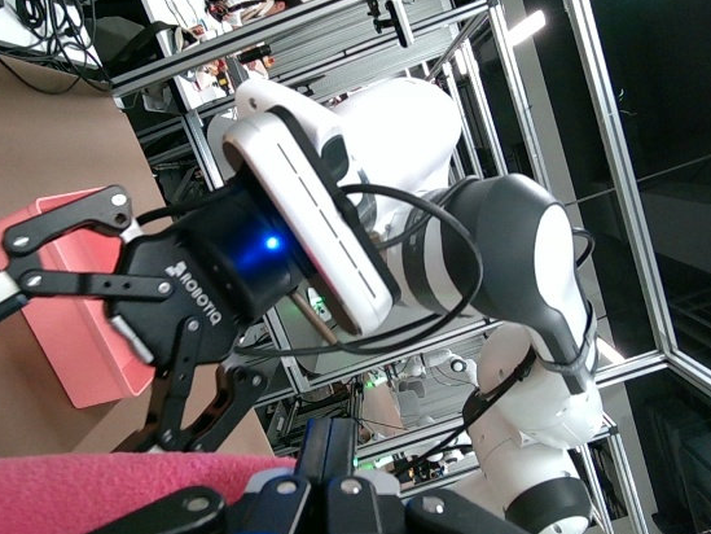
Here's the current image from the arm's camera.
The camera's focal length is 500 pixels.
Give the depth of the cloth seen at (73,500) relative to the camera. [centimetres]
~14.8cm
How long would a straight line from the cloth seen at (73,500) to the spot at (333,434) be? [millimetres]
~79mm
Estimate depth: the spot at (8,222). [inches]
~27.8in
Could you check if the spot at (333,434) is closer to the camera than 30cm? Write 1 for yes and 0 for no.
1
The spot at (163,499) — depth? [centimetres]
~11.2cm
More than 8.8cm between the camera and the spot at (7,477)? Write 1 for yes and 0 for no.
1
